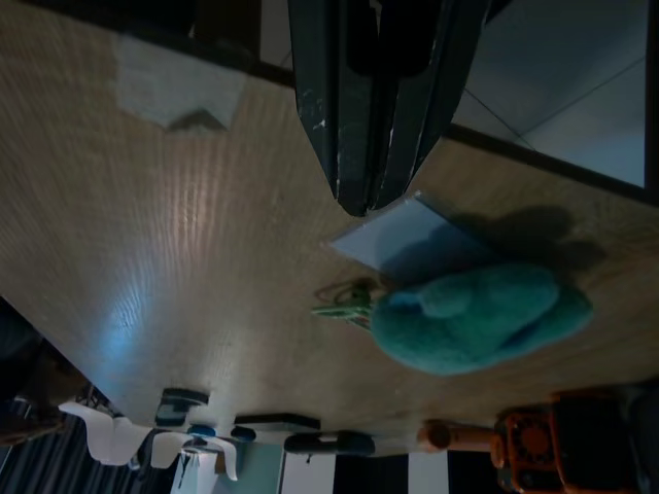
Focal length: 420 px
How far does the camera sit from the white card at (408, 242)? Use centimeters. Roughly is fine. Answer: 23 cm
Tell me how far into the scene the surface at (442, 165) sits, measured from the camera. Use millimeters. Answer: 180 mm
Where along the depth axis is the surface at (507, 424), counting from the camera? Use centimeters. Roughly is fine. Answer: 57 cm
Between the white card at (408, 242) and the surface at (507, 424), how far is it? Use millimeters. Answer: 471 mm
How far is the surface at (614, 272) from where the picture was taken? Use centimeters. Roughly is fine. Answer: 23 cm
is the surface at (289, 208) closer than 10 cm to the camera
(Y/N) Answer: N
